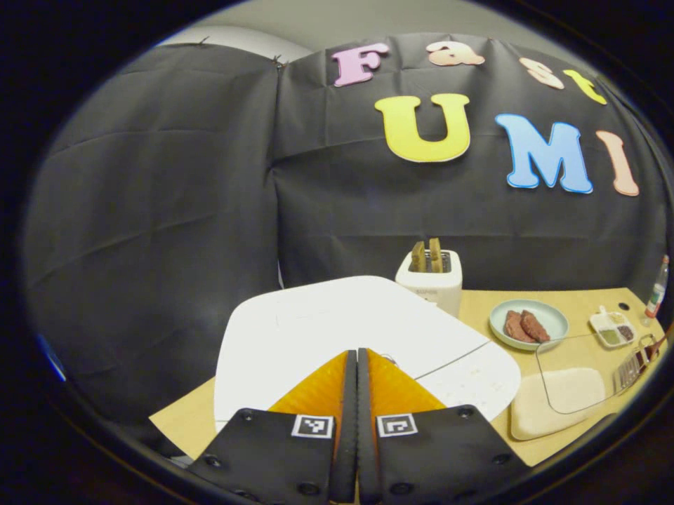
3D dist the spot at pixel column 362, row 242 to the spot at pixel column 477, row 214: 0.424m
the spot at pixel column 192, row 278 z-depth: 0.694m
camera depth of the spot at pixel column 406, row 273: 0.458m
the spot at pixel column 362, row 242 to the spot at pixel column 477, row 214 depth separation: 0.221m
camera depth of the spot at pixel column 380, row 419: 0.064m
less depth (the spot at pixel column 444, row 272 vs the spot at pixel column 236, row 125): the spot at pixel column 444, row 272
true distance the spot at pixel column 236, row 125 to the spot at pixel column 444, row 272: 1.029m
the spot at pixel column 380, row 419 distance from the spot at pixel column 406, row 273: 0.417m
